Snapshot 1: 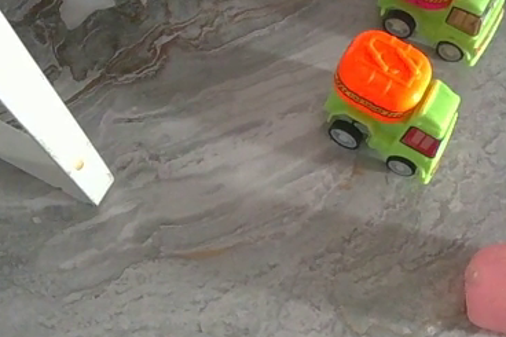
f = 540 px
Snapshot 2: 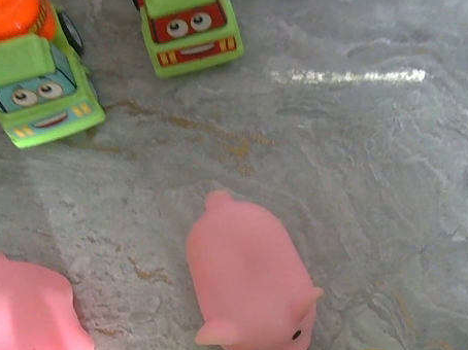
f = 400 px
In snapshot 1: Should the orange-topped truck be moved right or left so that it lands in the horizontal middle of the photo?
Left.
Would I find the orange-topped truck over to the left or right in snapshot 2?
Left.
